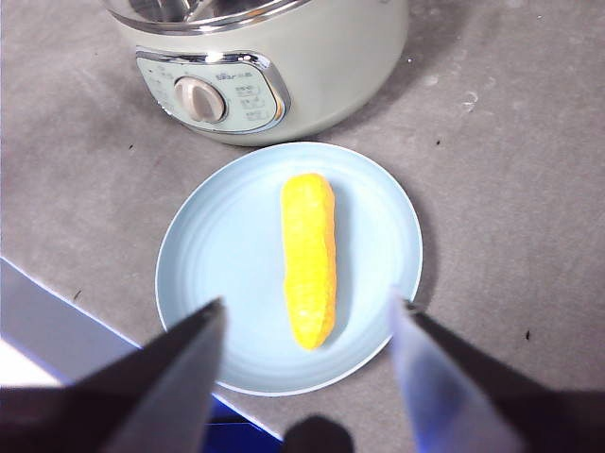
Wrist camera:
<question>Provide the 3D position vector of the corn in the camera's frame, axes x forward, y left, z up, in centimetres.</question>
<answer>(31.2, 0.2, 2.2)</answer>
